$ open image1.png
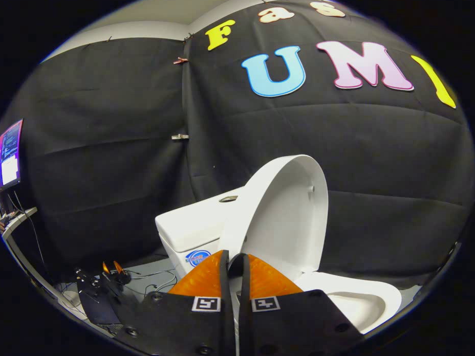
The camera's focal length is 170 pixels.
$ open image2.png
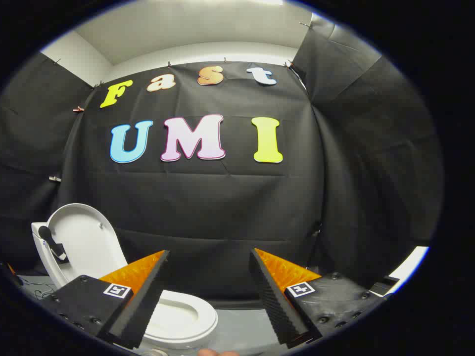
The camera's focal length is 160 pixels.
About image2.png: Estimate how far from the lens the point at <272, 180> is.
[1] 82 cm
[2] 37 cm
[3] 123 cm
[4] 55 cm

1

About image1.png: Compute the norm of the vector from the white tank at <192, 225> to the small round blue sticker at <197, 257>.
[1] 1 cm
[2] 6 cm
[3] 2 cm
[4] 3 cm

2

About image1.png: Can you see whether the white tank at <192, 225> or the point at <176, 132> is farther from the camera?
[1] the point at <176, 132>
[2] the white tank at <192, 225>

1

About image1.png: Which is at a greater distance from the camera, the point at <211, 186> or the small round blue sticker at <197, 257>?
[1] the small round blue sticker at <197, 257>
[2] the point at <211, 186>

2

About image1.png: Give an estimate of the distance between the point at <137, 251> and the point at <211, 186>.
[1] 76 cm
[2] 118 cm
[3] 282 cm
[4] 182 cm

1

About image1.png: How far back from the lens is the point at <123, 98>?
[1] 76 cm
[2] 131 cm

1

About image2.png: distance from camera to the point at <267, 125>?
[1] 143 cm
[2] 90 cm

2

